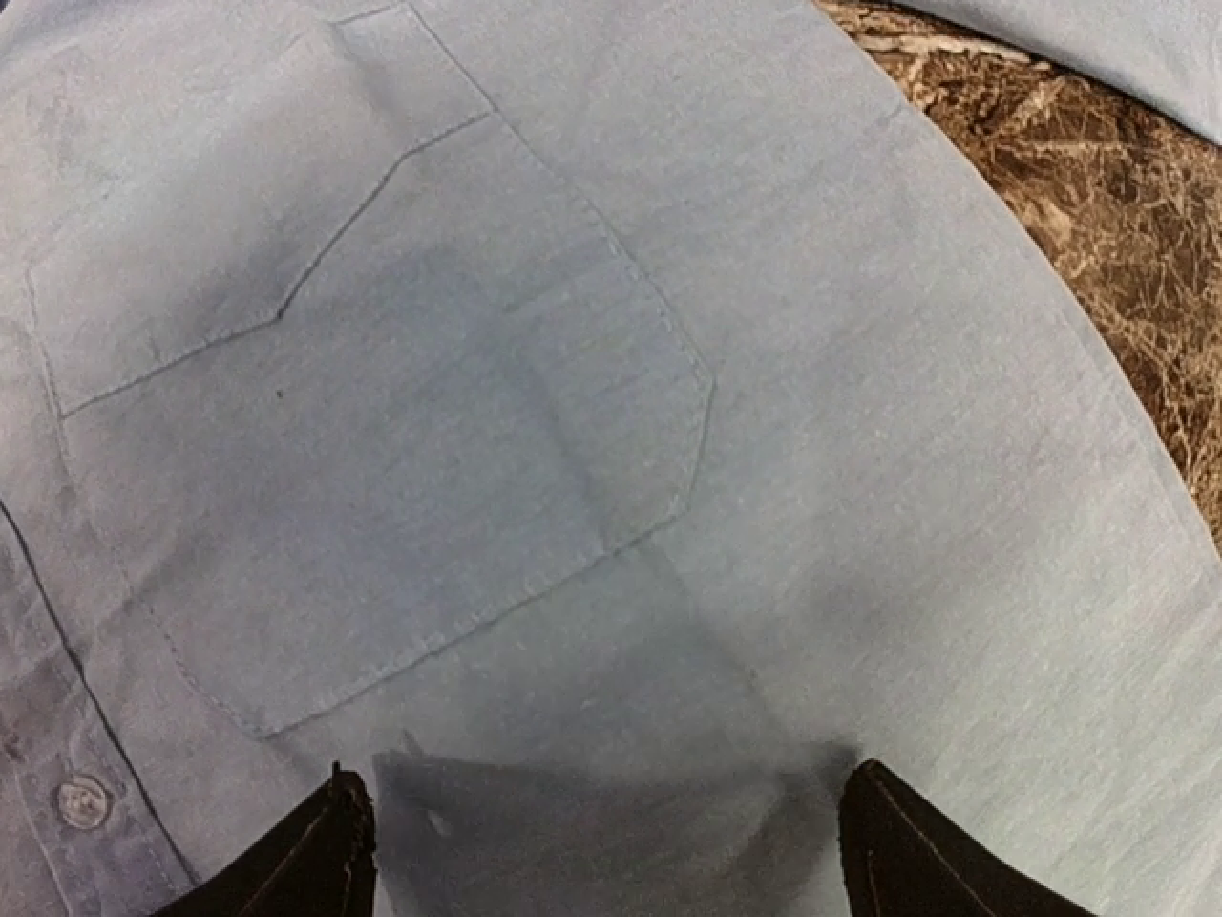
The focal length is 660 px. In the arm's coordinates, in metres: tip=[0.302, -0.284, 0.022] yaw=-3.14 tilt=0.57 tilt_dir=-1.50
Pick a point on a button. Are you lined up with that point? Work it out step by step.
Button: at (83, 801)
Going straight down, the gripper lands at: (610, 803)
Offset right in the picture ≈ -0.108 m
Offset up in the picture ≈ -0.014 m
Picture right, in the arm's axes = (cos(yaw), sin(yaw)) = (cos(-3.14), sin(-3.14)) = (-1.000, -0.002)
Picture up, in the arm's axes = (-sin(yaw), cos(yaw)) = (0.002, -1.000)
Move = offset right × picture right + offset up × picture up = -0.108 × (-1.000, -0.002) + (-0.014) × (0.002, -1.000) = (0.108, 0.014) m
New position = tip + move = (0.302, -0.284) + (0.108, 0.014) = (0.410, -0.270) m
Distance to move = √(0.108² + 0.014²) = 0.109 m
Lined up (within 0.02 m)? 0.109 ≥ 0.02, so no
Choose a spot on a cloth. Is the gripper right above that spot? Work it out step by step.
Cloth: at (527, 383)
Going straight down, the gripper lands at: (610, 803)
Offset right in the picture ≈ -0.012 m
Offset up in the picture ≈ 0.068 m
Picture right, in the arm's axes = (cos(yaw), sin(yaw)) = (cos(-3.14), sin(-3.14)) = (-1.000, -0.002)
Picture up, in the arm's axes = (-sin(yaw), cos(yaw)) = (0.002, -1.000)
Move = offset right × picture right + offset up × picture up = -0.012 × (-1.000, -0.002) + 0.068 × (0.002, -1.000) = (0.012, -0.068) m
New position = tip + move = (0.302, -0.284) + (0.012, -0.068) = (0.314, -0.352) m
Distance to move = √(0.012² + (-0.068)²) = 0.069 m
Lined up (within 0.02 m)? 0.069 ≥ 0.02, so no
